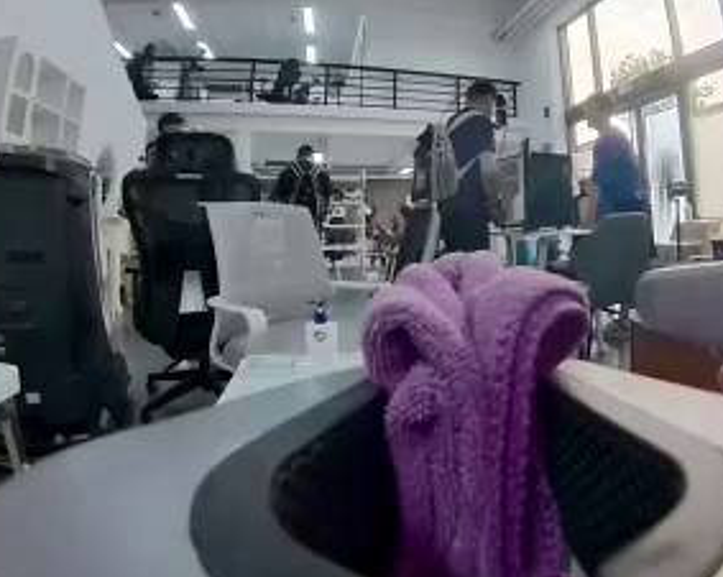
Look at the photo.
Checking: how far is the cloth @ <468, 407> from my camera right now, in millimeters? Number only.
85
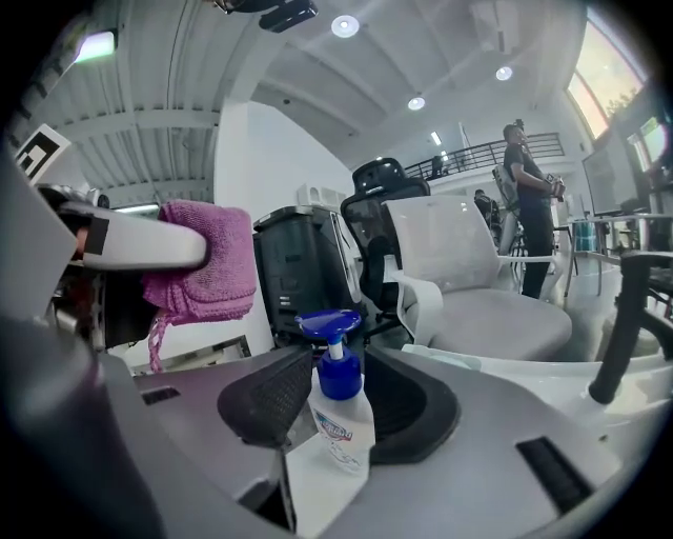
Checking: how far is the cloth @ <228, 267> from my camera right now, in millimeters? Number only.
105
